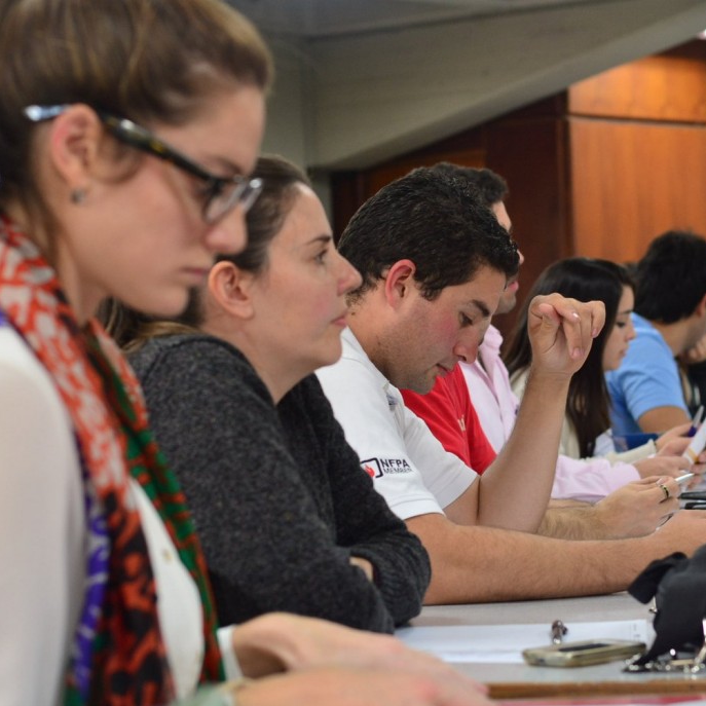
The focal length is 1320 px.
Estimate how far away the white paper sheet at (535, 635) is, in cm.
163.7
